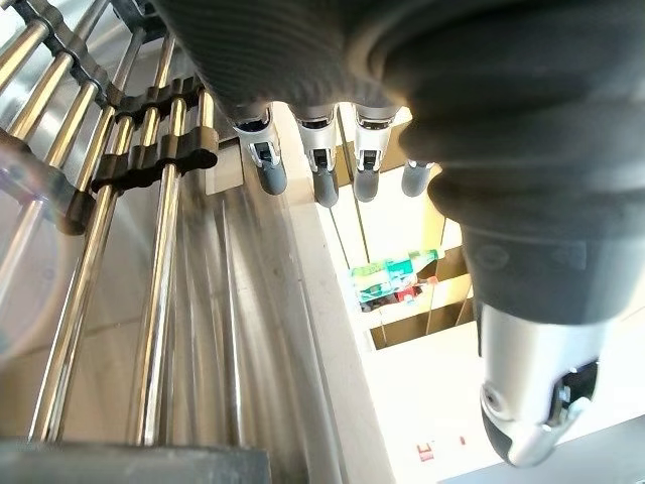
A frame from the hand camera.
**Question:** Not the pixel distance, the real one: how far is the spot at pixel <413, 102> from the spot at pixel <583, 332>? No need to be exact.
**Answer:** 0.06 meters

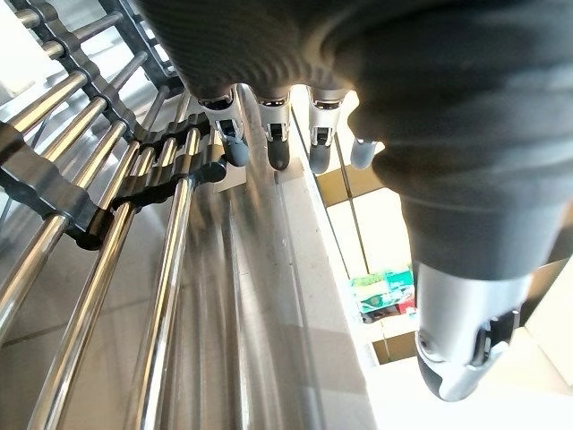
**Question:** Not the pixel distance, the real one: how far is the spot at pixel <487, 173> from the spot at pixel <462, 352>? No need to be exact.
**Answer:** 0.05 meters

